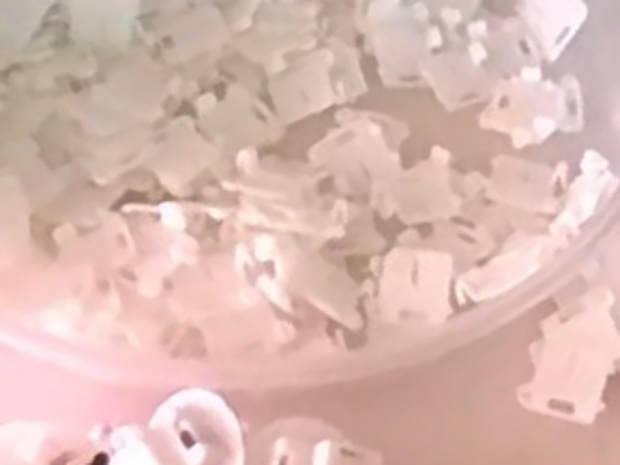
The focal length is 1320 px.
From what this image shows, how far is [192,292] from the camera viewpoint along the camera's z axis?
0.325m

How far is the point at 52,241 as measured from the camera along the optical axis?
0.342 m

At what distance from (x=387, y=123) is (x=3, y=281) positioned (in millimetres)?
113

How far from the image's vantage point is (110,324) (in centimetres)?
31.8

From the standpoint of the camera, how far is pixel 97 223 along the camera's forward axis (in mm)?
344

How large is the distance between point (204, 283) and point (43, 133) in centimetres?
6.7

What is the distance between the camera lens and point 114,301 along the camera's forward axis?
32.3 centimetres

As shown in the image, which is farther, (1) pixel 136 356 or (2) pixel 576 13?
(2) pixel 576 13

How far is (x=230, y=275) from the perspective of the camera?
328mm

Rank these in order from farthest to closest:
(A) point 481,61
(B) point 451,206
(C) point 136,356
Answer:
(A) point 481,61, (B) point 451,206, (C) point 136,356

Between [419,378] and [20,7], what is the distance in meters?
0.155

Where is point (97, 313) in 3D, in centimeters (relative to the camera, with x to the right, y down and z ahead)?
(-5.1, 2.0, 32.0)

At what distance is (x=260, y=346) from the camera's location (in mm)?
320

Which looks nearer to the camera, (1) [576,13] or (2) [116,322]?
(2) [116,322]

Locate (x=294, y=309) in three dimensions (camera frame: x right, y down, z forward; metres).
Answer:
(-0.004, 0.019, 0.324)

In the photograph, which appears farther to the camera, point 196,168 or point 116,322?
point 196,168

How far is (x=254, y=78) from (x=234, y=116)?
0.72 inches

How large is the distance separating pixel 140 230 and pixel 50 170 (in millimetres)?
31

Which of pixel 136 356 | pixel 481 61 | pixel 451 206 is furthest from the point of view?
pixel 481 61

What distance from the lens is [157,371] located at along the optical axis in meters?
0.313

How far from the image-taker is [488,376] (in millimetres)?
327

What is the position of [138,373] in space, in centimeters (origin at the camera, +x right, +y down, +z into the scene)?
(-4.0, 3.3, 31.2)

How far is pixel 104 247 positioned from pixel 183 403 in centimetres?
6.5
